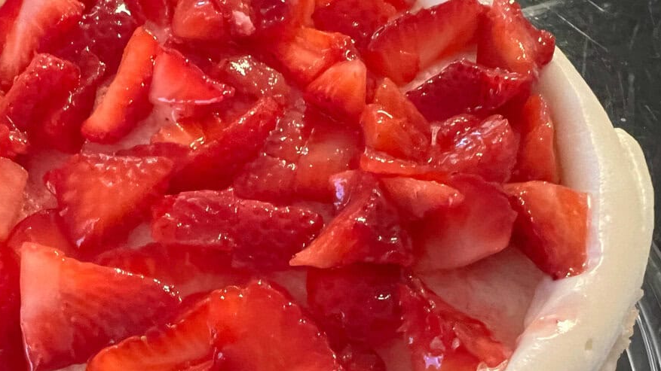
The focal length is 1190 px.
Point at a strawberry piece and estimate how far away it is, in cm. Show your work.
Pixel: (237, 226)
Opposite edges: (155, 216), (314, 235)
Span in pixels = sqrt((314 - 155)**2 + (235 - 216)**2) = 160 px
Physical span ~ 3.5 cm
Distance from the camera = focal length * physical span / span in pixels = 1190 * 3.5 / 160 = 26.0 cm
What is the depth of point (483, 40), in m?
0.302
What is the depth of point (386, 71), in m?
0.298
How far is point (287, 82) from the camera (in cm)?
29.8
